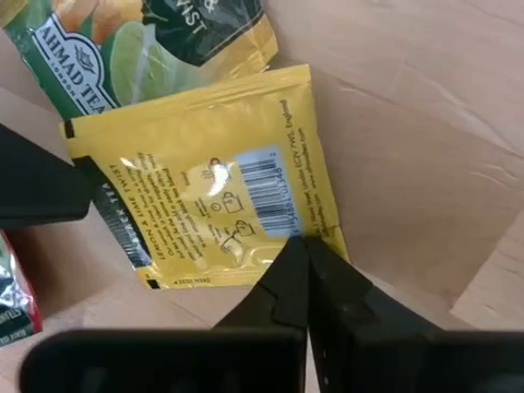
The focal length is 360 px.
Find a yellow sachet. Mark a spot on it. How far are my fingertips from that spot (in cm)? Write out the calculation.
Where the fingertips would meet: pixel (309, 255), depth ≈ 10.9 cm
Yellow sachet: pixel (200, 159), depth ≈ 10.1 cm
Forward = object depth - fingertip depth = 10.1 - 10.9 = -0.8 cm
Right of the fingertips ≈ -3.2 cm
Down from the fingertips ≈ -2.8 cm
Straight-line distance = sqrt(forward^2 + right^2 + down^2) = sqrt((-0.8)^2 + (-3.2)^2 + (-2.8)^2) = 4.3 cm
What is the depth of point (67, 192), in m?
0.111
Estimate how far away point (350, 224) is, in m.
0.103
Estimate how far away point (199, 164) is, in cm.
10.2
